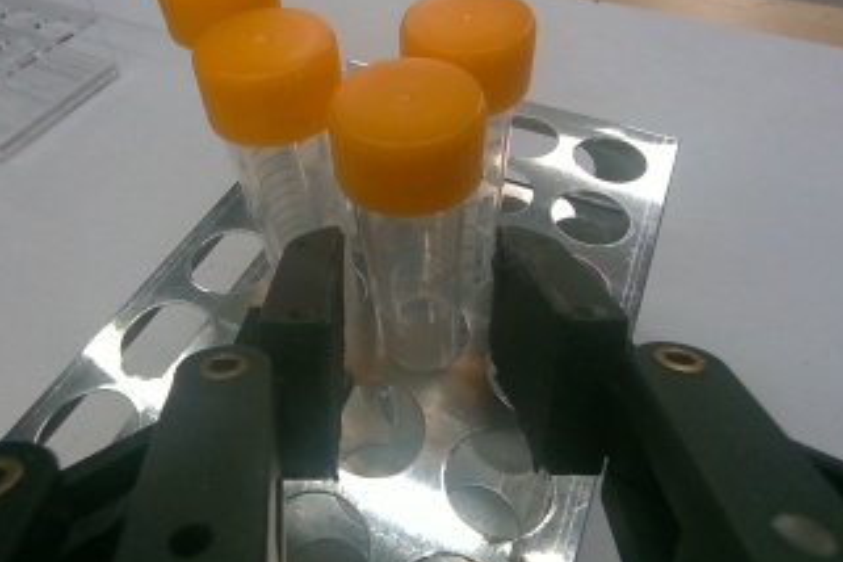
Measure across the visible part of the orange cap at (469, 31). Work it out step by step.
Physical size ≈ 2.0 cm
Edges: (421, 0), (529, 70)
Apparent size = √((529 − 421)² + (70 − 0)²) = 129 px
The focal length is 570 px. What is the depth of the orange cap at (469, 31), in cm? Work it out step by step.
Depth = focal length × physical size ÷ apparent size = 570 × 2.0 ÷ 129 = 8.8 cm
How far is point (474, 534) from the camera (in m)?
0.094
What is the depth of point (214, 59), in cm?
7.9
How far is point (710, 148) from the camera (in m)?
0.266
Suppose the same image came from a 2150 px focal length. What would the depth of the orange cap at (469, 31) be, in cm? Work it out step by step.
Depth = focal length × physical size ÷ apparent size = 2150 × 2.0 ÷ 129 = 33.3 cm
